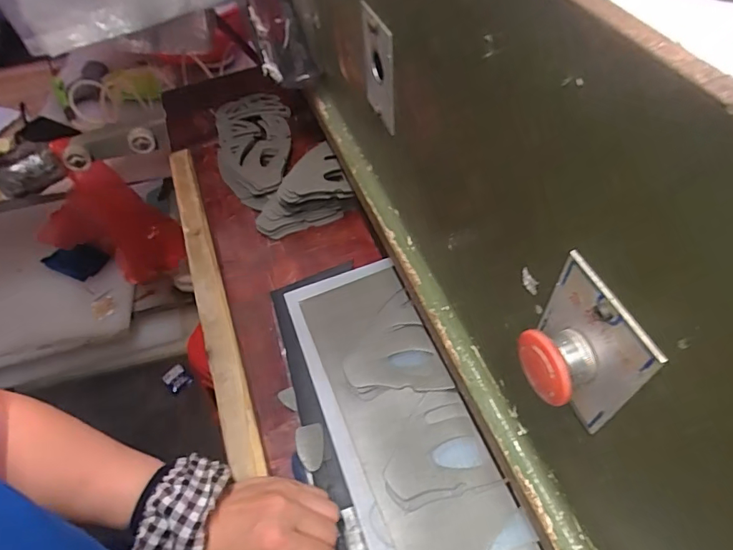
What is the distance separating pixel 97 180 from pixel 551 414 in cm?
91.1

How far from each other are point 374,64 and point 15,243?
4.468ft

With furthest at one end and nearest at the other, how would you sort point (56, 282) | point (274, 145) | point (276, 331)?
point (56, 282)
point (274, 145)
point (276, 331)

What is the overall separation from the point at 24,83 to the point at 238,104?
2.461ft

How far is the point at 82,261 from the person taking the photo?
4.417 feet

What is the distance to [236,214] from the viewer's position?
2.102 ft

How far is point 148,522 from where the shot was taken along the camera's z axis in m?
0.35

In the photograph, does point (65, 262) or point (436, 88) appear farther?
point (65, 262)

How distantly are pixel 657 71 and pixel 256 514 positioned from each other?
366 mm

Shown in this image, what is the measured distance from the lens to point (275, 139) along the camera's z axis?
0.70 meters

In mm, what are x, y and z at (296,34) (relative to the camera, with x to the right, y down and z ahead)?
(-81, -277, 544)

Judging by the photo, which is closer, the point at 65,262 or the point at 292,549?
the point at 292,549

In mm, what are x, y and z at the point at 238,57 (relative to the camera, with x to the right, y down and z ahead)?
(-314, -531, 1157)

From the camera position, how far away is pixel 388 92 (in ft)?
1.30

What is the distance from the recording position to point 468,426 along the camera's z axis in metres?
0.41

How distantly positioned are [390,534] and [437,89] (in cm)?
32.7

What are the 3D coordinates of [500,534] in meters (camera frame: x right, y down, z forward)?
(0.101, 0.197, 0.358)

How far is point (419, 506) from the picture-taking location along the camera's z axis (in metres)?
0.38

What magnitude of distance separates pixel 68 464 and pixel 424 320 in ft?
1.01

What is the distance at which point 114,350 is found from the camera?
1.42 meters

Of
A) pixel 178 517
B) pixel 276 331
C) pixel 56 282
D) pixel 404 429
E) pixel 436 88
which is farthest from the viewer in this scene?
pixel 56 282

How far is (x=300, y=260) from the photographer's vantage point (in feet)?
1.93
